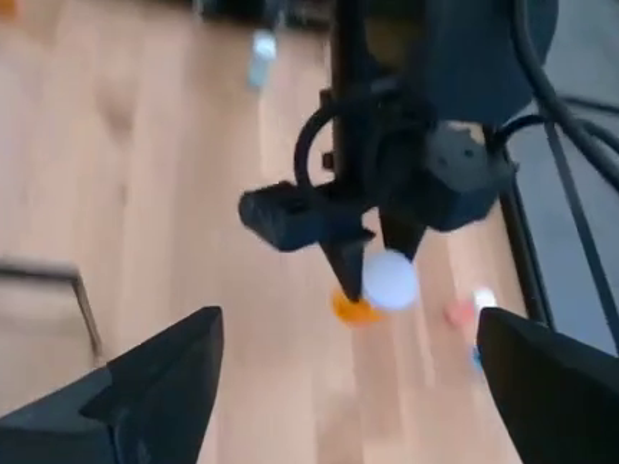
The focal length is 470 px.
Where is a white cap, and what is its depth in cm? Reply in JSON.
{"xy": [389, 272], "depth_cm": 34.1}
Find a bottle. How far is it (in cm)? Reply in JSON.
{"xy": [264, 40], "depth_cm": 53.9}
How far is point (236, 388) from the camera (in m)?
0.436
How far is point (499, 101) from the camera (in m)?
0.197
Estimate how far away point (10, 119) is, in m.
0.468
